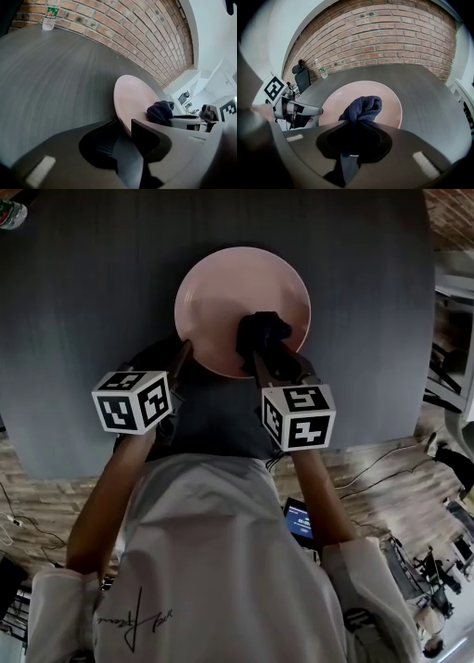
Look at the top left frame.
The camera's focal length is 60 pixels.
Ranking the plate @ [132, 94] and the cloth @ [159, 111] by depth, the farther comes out as the plate.
Comparing pixel [88, 101] with pixel [177, 92], the object at greater depth is pixel [177, 92].
Pixel [95, 67] appears at a camera distance of 20 centimeters.
The camera sees pixel [75, 69] at a depth of 15 centimeters.
From the lens, pixel [130, 37] is about 37 centimeters away.
Straight-line distance, the cloth @ [159, 111] to the plate @ [132, 94]: 9 centimeters.
Pixel [101, 55] lies at roughly 28 centimeters from the camera.
From where the picture was taken, pixel [151, 115] is about 17 centimeters away.
